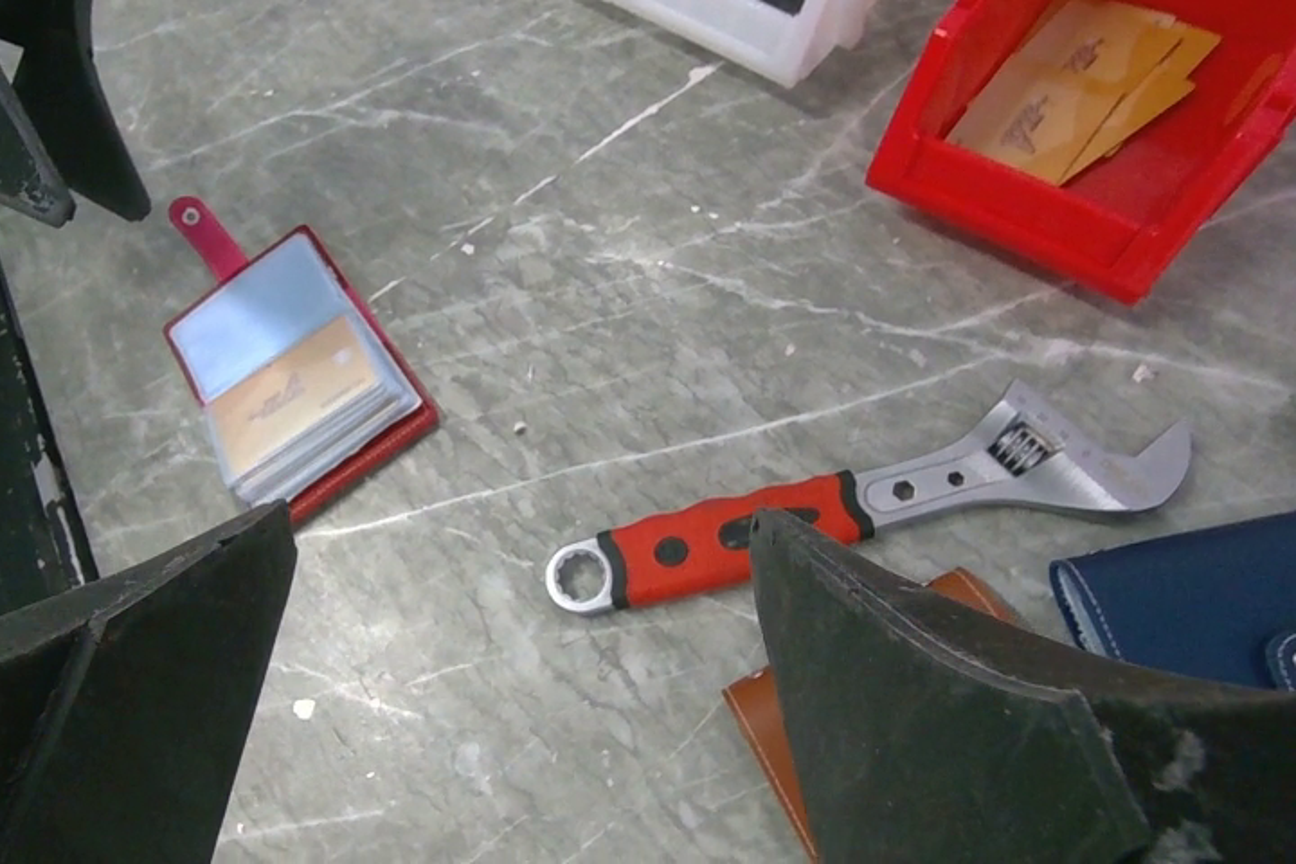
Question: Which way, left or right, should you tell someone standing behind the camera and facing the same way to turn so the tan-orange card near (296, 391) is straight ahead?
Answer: left

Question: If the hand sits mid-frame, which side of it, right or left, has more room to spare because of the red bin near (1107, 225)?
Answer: left

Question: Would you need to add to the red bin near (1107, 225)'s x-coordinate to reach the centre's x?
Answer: no

